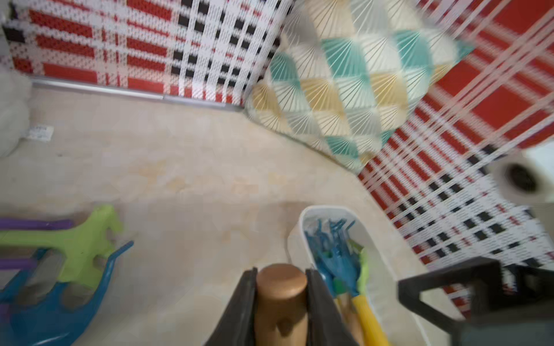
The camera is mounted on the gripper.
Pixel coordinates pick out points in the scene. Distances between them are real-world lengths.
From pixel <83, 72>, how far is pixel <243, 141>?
323 millimetres
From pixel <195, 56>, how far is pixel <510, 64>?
698 millimetres
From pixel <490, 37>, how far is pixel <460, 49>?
68 millimetres
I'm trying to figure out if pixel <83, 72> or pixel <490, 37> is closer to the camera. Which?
Pixel <83, 72>
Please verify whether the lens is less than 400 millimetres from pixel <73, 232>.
Yes
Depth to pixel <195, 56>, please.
449 millimetres
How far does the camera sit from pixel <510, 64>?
421 millimetres
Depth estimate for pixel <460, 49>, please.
446 millimetres
